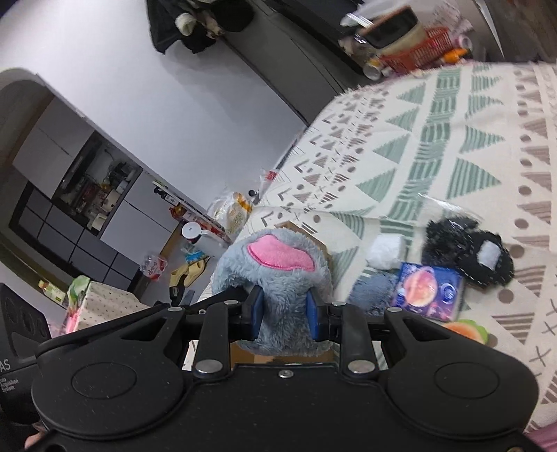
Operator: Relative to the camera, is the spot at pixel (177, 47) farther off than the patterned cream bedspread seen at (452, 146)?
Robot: yes
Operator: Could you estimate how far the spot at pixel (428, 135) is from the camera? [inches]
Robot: Around 14.7 in.
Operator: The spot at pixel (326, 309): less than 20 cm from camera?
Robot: yes
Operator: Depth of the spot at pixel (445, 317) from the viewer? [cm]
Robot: The spot at pixel (445, 317) sits about 20.5 cm away.
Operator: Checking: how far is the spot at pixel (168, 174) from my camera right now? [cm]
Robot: Roughly 135.3 cm.
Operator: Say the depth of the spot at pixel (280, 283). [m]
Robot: It's 0.133 m away.
